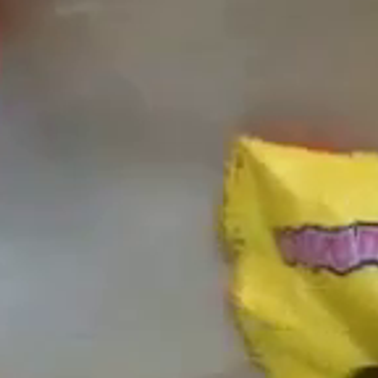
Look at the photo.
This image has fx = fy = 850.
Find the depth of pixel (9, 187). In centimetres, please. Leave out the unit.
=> 13
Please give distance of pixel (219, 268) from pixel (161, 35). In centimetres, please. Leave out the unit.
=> 3
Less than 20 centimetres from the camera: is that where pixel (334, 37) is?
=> yes
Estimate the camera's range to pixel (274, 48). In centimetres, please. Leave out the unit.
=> 11
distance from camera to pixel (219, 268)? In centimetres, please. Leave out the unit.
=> 13
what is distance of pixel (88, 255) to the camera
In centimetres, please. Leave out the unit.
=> 13
